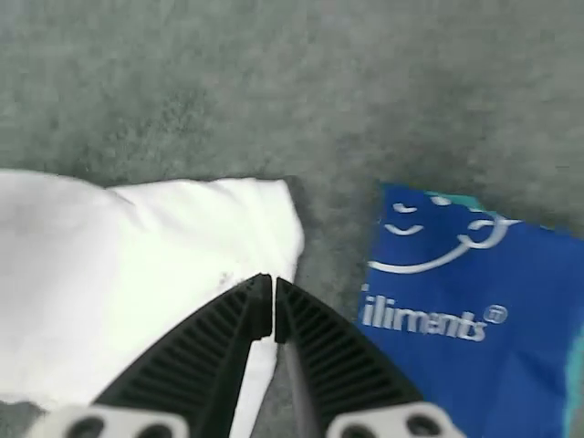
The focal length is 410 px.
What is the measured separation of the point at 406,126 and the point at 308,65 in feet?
0.28

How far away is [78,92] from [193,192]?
0.11m

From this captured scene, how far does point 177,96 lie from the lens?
289mm

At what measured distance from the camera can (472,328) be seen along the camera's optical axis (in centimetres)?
26.2

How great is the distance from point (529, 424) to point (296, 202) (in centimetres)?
20.5

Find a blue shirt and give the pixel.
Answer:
(466, 338)

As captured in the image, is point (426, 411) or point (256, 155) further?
point (256, 155)

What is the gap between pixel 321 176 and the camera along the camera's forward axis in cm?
29.6

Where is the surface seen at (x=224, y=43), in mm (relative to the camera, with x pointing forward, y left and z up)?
(295, 54, 126)

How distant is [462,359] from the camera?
0.853 feet

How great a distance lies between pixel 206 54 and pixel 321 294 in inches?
7.42

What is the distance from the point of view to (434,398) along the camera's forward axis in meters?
0.26

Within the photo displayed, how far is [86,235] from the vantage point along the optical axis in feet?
0.90

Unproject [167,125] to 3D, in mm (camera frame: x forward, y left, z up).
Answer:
(287, 93, 66)

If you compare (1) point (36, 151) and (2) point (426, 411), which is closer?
(2) point (426, 411)

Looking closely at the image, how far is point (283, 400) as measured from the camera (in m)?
0.28

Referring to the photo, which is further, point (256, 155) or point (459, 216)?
point (256, 155)

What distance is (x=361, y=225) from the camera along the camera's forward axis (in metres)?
0.30
